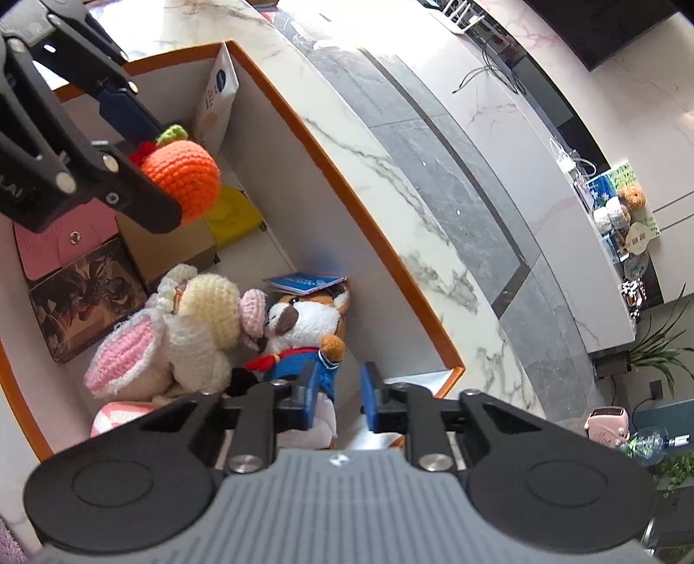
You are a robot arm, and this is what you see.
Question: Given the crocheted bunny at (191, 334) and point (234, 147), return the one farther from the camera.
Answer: point (234, 147)

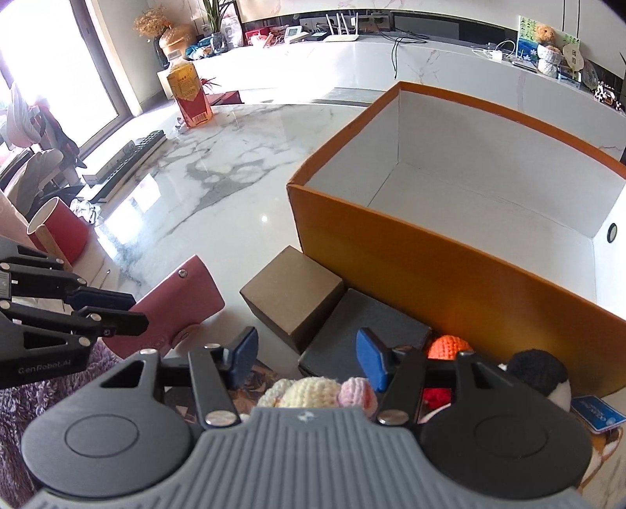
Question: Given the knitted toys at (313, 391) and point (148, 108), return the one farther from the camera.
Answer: point (148, 108)

